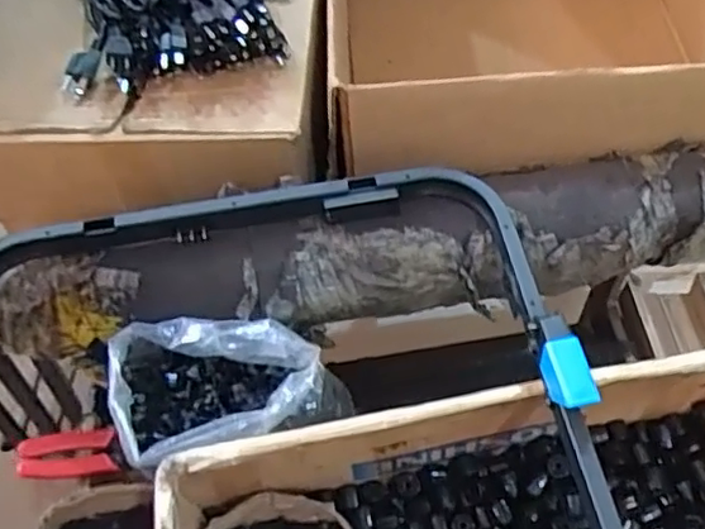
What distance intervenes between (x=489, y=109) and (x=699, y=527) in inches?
16.92

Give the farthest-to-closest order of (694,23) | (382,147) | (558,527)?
(694,23), (382,147), (558,527)

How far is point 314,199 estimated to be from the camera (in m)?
0.685

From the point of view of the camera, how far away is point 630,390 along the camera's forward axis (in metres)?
0.631

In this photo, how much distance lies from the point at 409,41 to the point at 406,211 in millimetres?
621

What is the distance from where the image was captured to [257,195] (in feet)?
2.236

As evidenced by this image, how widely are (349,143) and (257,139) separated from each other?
0.089 metres

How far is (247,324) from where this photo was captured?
678 mm

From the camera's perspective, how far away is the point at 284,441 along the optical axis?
0.604 meters

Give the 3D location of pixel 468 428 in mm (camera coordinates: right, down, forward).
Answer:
(103, 144, 641)

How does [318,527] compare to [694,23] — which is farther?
[694,23]

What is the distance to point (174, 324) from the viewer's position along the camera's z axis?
0.691 m

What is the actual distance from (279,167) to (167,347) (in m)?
0.200

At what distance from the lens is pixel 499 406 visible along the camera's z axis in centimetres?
61.1

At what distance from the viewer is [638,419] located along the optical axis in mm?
694

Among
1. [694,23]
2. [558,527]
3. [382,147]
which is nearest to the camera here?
[558,527]

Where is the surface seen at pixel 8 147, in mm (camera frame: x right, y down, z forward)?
(-322, -111, 732)

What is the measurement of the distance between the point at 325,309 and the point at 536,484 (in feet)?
0.847

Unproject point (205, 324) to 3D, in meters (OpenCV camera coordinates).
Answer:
(-0.132, 0.054, 0.688)

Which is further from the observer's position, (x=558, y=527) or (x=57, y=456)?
(x=57, y=456)

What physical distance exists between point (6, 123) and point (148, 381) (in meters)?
0.284

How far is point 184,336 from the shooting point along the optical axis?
0.689 meters

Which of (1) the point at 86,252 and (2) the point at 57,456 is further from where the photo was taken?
(2) the point at 57,456
